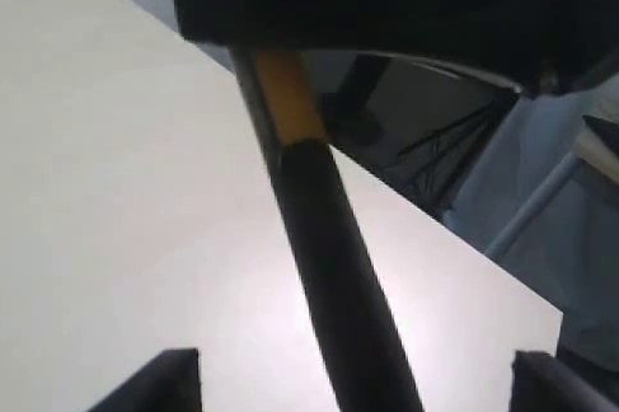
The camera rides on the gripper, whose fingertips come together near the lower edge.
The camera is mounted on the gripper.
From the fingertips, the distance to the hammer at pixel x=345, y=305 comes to 3 centimeters.
